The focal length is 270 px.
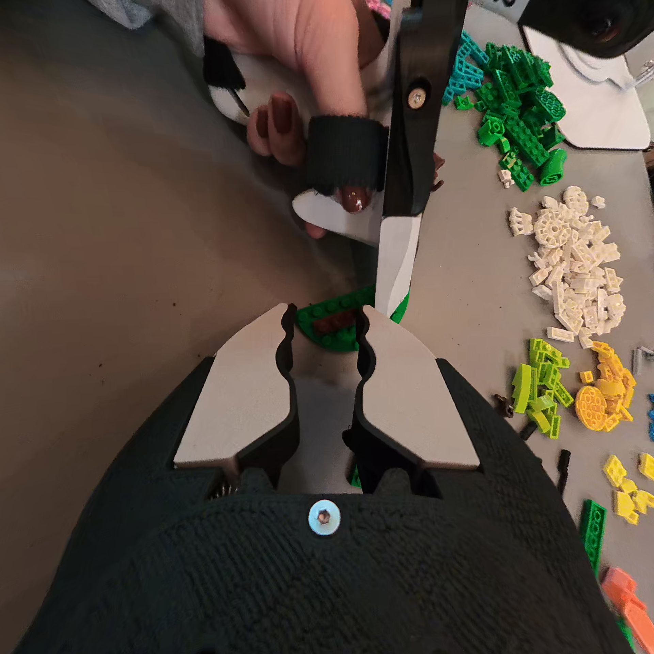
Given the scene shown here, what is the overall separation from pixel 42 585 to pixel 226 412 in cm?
10.9

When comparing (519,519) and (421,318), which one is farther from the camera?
(421,318)

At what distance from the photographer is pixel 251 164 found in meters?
0.15

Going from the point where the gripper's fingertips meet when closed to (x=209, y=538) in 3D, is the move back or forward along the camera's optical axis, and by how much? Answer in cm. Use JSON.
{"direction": "back", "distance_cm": 9.8}

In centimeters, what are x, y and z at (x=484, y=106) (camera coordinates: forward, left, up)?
(22.2, -12.7, 17.9)

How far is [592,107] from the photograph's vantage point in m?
0.28

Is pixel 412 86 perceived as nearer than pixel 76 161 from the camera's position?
Yes

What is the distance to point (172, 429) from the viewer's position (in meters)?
0.07

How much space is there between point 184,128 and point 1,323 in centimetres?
12.2

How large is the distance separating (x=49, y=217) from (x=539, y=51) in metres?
0.41

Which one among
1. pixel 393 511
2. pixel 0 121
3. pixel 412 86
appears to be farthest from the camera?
pixel 0 121

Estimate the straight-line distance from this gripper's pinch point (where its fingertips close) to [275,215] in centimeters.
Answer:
6.2

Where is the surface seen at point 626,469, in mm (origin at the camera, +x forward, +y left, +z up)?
(216, -236, -112)

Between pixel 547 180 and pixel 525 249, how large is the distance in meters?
0.07

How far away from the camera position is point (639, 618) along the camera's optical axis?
18.6 cm

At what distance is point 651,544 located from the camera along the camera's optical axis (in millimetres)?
212

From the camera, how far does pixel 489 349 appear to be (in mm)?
190

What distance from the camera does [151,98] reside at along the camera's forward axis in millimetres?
141

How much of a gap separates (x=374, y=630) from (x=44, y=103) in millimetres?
217

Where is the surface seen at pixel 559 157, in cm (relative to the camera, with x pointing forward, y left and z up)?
(22.8, -19.3, 14.1)

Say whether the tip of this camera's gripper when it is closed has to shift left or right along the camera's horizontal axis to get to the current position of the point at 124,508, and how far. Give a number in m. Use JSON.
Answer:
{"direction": "left", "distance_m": 0.040}

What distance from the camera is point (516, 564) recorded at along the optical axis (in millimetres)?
44

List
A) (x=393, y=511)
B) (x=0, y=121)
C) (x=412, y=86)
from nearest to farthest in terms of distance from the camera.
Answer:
(x=393, y=511) < (x=412, y=86) < (x=0, y=121)

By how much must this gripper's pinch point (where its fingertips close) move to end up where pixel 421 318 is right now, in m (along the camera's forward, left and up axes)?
(0.031, -0.061, -0.003)

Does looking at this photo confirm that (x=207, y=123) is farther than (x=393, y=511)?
Yes

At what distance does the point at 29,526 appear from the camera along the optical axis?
0.10 metres

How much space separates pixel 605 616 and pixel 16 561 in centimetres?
17.1
